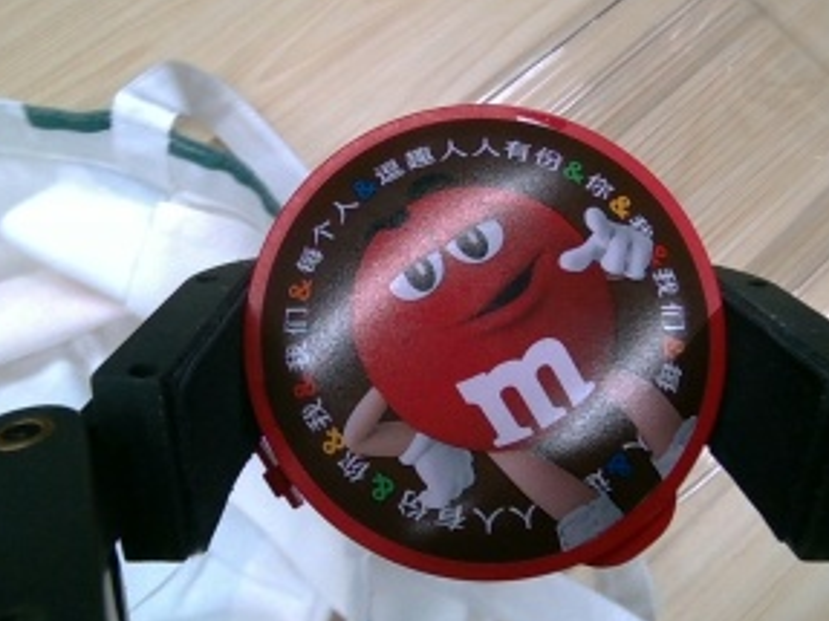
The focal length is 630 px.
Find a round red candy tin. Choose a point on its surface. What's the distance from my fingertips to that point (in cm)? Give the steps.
Where the fingertips would meet: pixel (489, 314), depth ≈ 11.2 cm
Round red candy tin: pixel (486, 310), depth ≈ 7.5 cm
Forward = object depth - fingertip depth = 7.5 - 11.2 = -3.7 cm
Right of the fingertips ≈ -0.4 cm
Down from the fingertips ≈ -0.1 cm
Straight-line distance = √(forward² + right² + down²) = √((-3.7)² + (-0.4)² + (-0.1)²) = 3.7 cm
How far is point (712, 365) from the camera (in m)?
0.077
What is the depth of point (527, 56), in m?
0.334
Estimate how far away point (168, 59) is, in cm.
33.1
